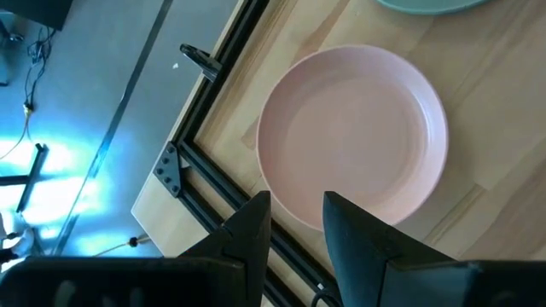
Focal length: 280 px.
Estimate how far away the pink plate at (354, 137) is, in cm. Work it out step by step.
Physical span ~ 19.7 cm
Edges: (256, 144), (447, 128)
Span in the image = sqrt((447 - 256)**2 + (144 - 128)**2) = 192 px
Distance = focal length * physical span / span in the image = 280 * 19.7 / 192 = 28.7 cm
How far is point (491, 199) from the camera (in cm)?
24.9
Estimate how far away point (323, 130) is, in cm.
32.2
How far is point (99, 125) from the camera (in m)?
2.047
